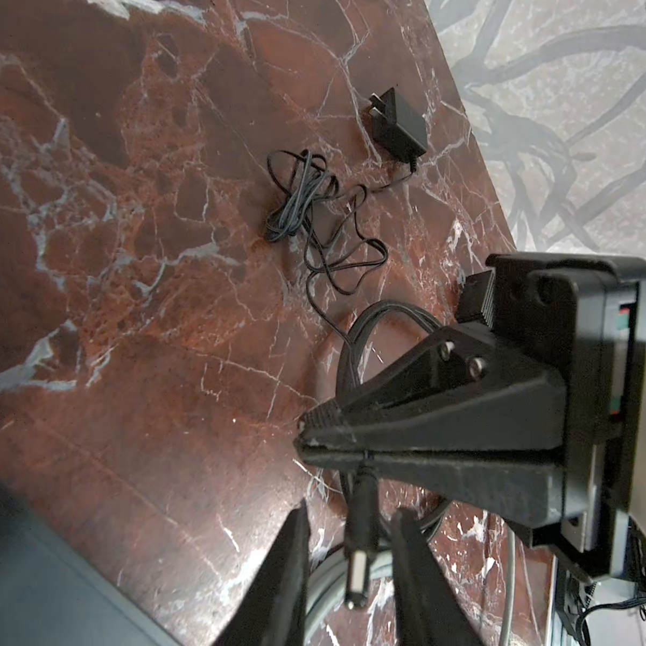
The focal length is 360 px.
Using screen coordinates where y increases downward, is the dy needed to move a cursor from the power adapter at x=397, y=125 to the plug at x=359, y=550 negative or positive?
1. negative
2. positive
2
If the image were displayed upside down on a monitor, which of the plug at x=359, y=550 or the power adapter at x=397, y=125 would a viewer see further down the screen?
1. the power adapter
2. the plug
1
